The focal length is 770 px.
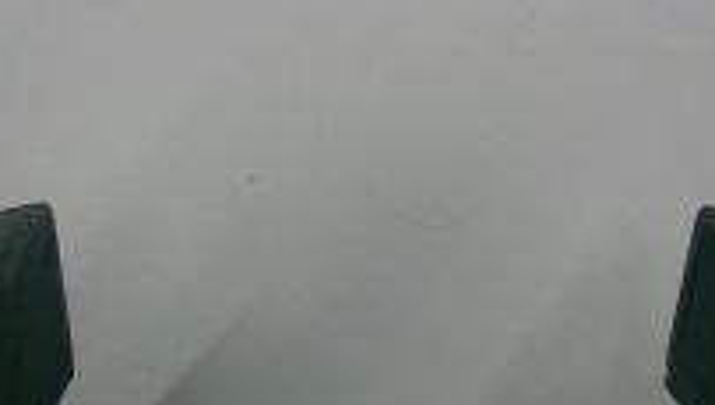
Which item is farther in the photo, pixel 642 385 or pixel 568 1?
pixel 568 1

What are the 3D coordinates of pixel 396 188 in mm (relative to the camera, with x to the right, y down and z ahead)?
(6, -2, 132)

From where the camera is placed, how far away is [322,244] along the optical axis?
0.125 metres

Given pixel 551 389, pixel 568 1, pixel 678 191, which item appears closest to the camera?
pixel 551 389

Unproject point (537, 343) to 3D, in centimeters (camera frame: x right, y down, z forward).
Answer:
(2.7, 2.2, 11.7)

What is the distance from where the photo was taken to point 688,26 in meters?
0.155

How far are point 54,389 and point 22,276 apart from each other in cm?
1.8

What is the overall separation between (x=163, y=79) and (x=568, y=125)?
7.5 centimetres

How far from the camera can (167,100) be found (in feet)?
0.464

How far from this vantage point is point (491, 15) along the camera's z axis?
15.5 cm

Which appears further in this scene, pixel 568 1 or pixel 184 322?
pixel 568 1

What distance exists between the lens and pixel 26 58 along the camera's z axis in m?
0.147

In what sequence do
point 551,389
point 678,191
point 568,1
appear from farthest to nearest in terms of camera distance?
point 568,1
point 678,191
point 551,389

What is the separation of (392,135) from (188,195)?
0.037 meters

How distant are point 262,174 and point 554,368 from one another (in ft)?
0.190

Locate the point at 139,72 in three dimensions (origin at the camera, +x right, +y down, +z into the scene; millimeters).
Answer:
(-41, -24, 145)

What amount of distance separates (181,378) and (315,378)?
20 mm

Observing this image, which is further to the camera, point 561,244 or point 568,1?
point 568,1

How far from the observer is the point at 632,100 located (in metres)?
0.144

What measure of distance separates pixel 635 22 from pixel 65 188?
11.2 centimetres

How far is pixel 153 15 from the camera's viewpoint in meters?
0.153

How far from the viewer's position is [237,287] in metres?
0.121

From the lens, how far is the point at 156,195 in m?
0.130
